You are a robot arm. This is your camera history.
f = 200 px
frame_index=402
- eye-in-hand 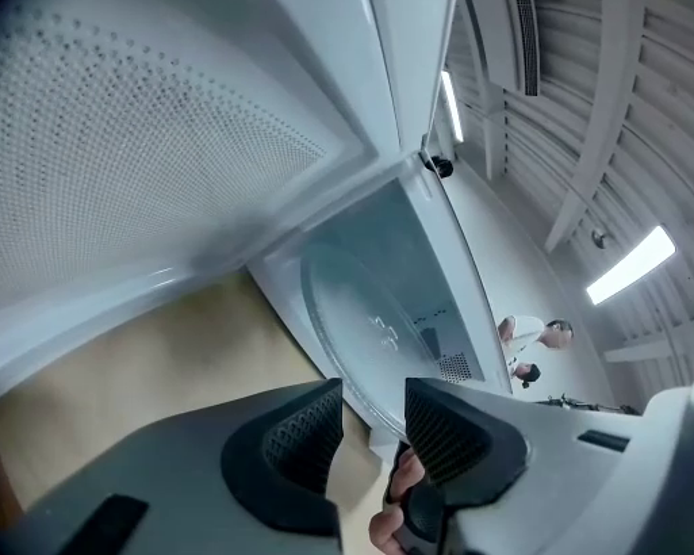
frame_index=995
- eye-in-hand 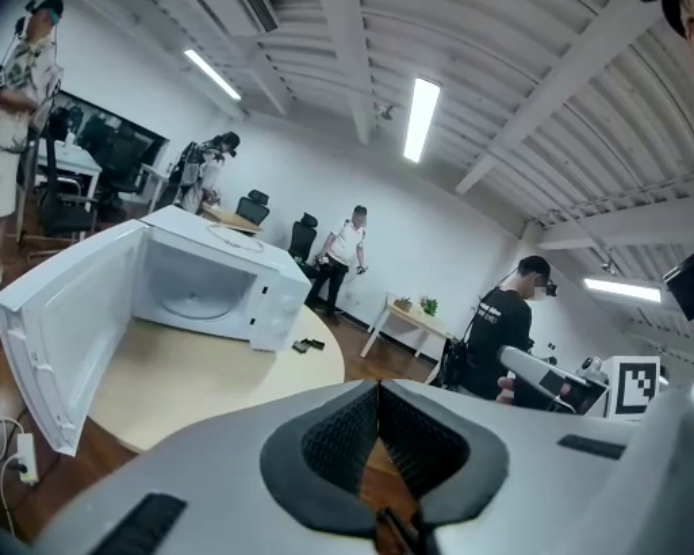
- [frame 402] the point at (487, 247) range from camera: 8.9 feet
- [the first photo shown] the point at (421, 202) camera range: 0.6 feet
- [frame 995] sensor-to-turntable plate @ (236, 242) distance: 1.8 feet
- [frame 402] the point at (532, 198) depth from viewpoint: 7.8 feet
